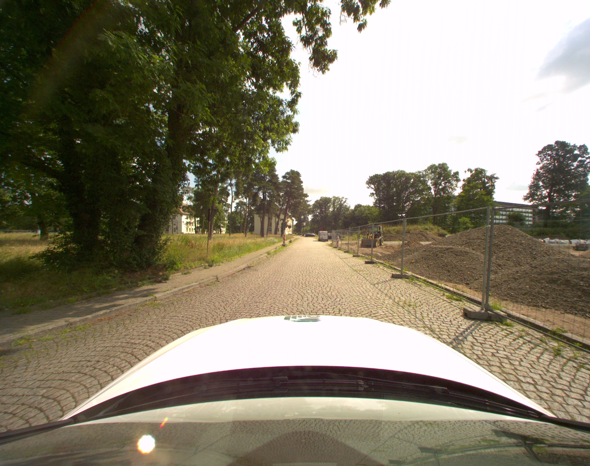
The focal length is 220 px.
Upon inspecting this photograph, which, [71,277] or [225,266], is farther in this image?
[225,266]

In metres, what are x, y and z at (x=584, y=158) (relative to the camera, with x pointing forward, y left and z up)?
(48.76, -63.02, 15.88)

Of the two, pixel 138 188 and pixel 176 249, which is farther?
pixel 176 249

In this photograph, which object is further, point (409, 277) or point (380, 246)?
point (380, 246)

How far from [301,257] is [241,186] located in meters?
20.2

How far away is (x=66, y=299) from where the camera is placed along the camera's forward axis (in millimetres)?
4759

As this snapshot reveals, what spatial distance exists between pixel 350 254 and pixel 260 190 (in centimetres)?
3758

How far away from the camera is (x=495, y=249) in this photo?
9.13 m

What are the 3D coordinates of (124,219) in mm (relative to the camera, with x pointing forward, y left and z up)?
(6681, 5286, 381)

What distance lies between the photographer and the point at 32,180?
855 cm

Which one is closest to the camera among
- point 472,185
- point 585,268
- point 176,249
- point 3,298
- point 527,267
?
point 3,298

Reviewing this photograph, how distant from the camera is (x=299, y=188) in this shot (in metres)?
57.1

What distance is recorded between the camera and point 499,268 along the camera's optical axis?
8.10 m

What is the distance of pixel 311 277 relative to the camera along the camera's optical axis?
24.4 ft

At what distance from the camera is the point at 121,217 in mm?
6825

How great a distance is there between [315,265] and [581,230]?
5782 cm

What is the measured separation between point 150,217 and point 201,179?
2626 mm

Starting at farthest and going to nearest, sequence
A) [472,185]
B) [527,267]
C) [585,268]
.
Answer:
1. [472,185]
2. [527,267]
3. [585,268]

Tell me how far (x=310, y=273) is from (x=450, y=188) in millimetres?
88877

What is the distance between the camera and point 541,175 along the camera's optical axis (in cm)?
5098

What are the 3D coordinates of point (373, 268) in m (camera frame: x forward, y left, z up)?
(9.29, -3.14, -1.52)

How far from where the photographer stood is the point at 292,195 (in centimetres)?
6142

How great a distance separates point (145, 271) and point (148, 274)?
0.26m
